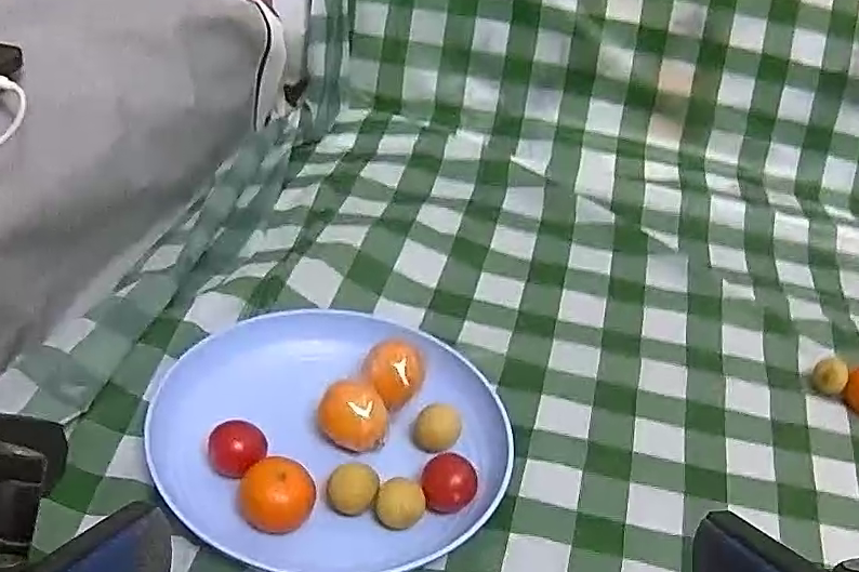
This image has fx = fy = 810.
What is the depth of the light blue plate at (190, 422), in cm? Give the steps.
Actual size ≈ 19.8 cm
Edge pixels: (143, 447), (512, 447)
Apparent size = 512 - 143 = 369 px
Distance from the camera = focal length · actual size / apparent size = 810 · 19.8 / 369 = 43.5 cm
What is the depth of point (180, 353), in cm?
47.0
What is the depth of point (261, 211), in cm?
61.5
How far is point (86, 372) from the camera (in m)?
0.430
